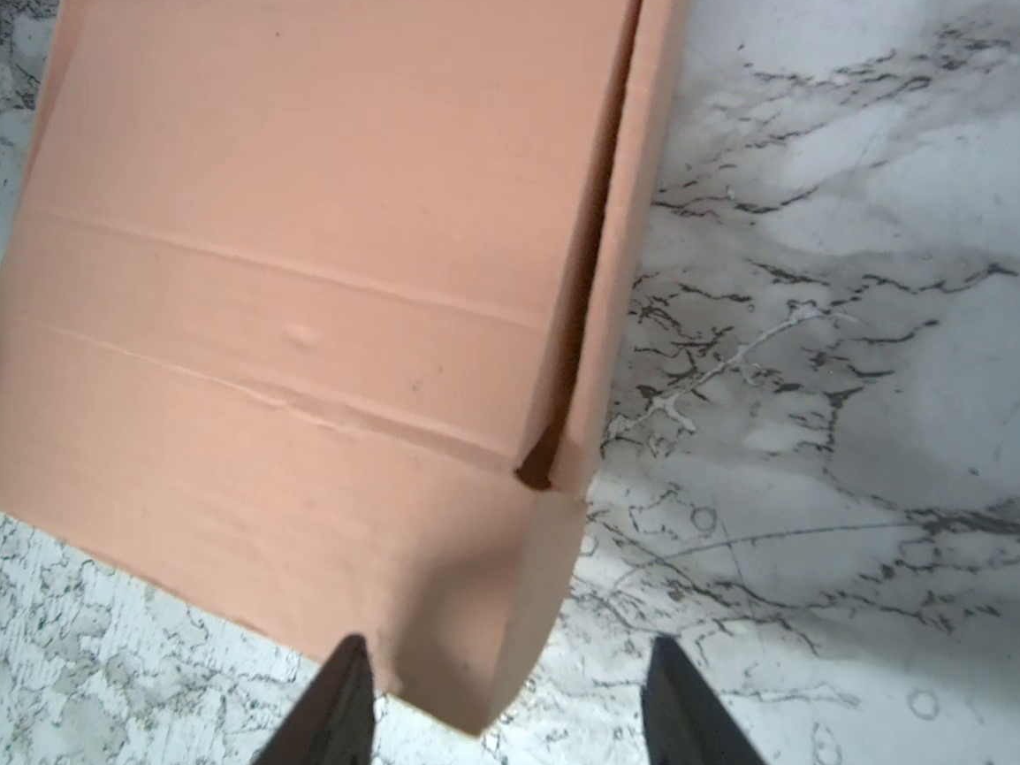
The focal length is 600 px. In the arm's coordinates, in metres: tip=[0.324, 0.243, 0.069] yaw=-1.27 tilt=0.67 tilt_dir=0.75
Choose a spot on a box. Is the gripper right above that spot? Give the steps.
Box: at (292, 339)
Going straight down, the gripper lands at: (520, 653)
Error right in the picture ≈ -0.045 m
Error up in the picture ≈ 0.052 m
Picture right, in the arm's axes = (cos(yaw), sin(yaw)) = (cos(-1.27), sin(-1.27)) = (0.296, -0.955)
Picture up, in the arm's axes = (-sin(yaw), cos(yaw)) = (0.955, 0.296)
Move = error right × picture right + error up × picture up = -0.045 × (0.296, -0.955) + 0.052 × (0.955, 0.296) = (0.036, 0.058) m
Target = tip + move = (0.324, 0.243) + (0.036, 0.058) = (0.360, 0.301) m
Distance to move = √(0.036² + 0.058²) = 0.068 m
Lined up (within 0.02 m)? 0.068 ≥ 0.02, so no
